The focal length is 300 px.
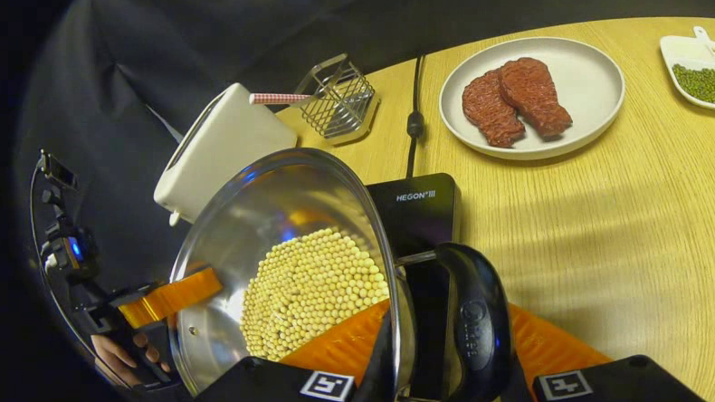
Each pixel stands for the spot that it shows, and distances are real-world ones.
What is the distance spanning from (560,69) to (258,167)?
1.143ft

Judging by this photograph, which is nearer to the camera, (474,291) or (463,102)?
(474,291)

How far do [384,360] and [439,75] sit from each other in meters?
0.415

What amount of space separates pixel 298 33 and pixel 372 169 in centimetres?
37.1

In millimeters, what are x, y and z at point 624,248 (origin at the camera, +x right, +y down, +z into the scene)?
(187, 46, 141)

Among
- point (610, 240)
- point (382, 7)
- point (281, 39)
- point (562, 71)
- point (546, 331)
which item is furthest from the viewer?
point (281, 39)

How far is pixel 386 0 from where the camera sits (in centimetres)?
36.8

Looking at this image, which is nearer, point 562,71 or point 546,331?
point 546,331

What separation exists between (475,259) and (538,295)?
0.121 meters

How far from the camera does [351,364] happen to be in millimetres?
89

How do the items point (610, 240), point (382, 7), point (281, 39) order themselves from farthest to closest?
point (281, 39), point (382, 7), point (610, 240)

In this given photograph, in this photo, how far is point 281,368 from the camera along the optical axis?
80mm

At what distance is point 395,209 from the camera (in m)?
0.231

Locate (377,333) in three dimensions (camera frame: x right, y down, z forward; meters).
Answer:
(0.005, 0.061, 0.107)

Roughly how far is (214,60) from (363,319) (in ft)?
2.227

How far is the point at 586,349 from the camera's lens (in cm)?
6.8

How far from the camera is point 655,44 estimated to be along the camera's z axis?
16.9 cm

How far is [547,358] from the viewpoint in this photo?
72mm

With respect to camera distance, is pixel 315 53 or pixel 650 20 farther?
pixel 315 53

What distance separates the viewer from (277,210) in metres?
0.254

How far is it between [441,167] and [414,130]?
5.7 centimetres

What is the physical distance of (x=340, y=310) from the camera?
19.2cm

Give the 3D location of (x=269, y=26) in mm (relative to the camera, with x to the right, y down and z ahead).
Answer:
(-208, -375, 467)
